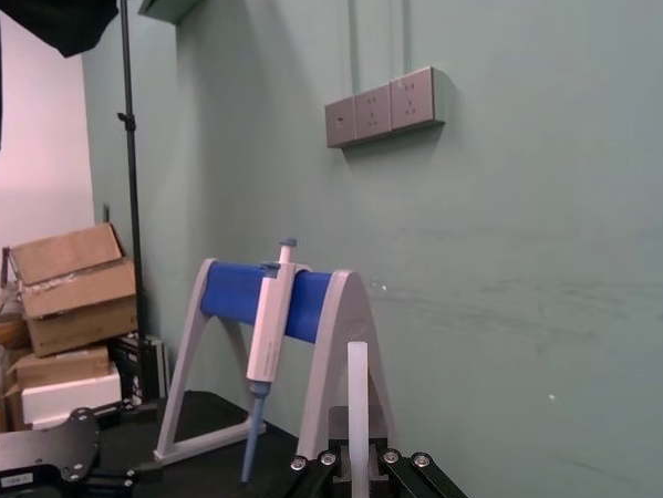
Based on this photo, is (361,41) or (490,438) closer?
(490,438)

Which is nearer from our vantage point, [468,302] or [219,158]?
[468,302]

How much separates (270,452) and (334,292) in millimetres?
334

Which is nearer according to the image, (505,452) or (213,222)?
(505,452)

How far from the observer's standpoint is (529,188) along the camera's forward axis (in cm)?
63.9

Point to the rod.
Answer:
(358, 414)

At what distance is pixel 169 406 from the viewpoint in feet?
1.90

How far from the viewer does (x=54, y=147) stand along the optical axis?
230.3 cm

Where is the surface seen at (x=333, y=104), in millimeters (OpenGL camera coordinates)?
(4, 288, -879)

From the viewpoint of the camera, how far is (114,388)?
155.6 cm

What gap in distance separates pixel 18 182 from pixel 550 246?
8.224 ft

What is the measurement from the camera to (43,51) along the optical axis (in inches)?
89.73

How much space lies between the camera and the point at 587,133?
58.0 cm

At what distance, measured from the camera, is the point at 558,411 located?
2.039ft

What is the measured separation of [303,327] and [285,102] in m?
0.77

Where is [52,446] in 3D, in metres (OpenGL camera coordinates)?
(-0.240, -0.170, -0.365)

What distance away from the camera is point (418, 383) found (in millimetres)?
803

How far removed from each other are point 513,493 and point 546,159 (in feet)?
1.70
